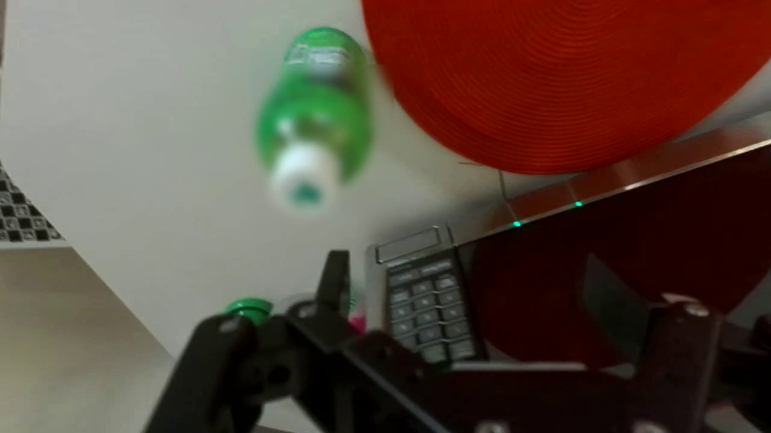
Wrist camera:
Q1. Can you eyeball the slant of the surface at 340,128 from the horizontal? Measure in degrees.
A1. 63

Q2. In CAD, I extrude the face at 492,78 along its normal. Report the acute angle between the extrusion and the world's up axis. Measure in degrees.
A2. 1

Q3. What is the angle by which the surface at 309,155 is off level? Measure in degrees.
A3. 57

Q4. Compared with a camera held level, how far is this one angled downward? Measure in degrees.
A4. 55

